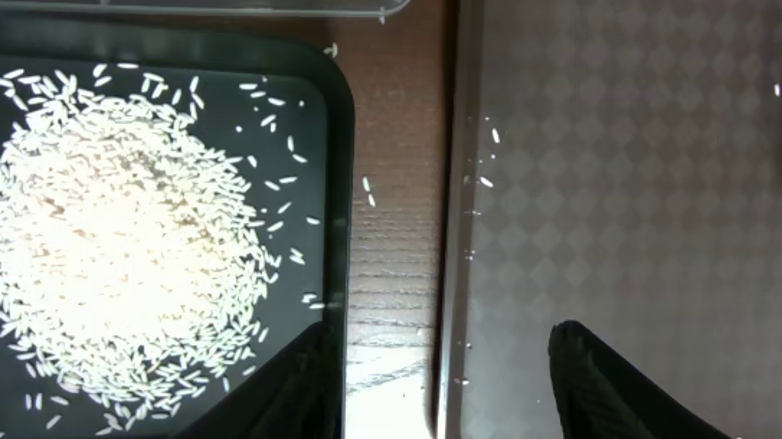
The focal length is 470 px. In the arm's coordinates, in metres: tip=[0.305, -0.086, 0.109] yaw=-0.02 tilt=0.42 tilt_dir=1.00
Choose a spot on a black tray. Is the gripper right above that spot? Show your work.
Black tray: pixel (23, 42)
Spot straight below the gripper: (379, 228)
Offset right in the image: about -0.132 m
Offset up in the image: about 0.075 m
Image right, in the arm's axes = (cos(yaw), sin(yaw)) = (cos(-0.02), sin(-0.02)) = (1.000, -0.020)
Image up, in the arm's axes = (-sin(yaw), cos(yaw)) = (0.020, 1.000)
Move = offset right * image right + offset up * image up = -0.132 * (1.000, -0.020) + 0.075 * (0.020, 1.000) = (-0.131, 0.078) m
New position = tip + move = (0.305, -0.086) + (-0.131, 0.078) = (0.174, -0.008) m
Length of the move = sqrt((-0.131)^2 + 0.078^2) = 0.152 m
Lined up (within 0.02 m)? 0.152 >= 0.02, so no
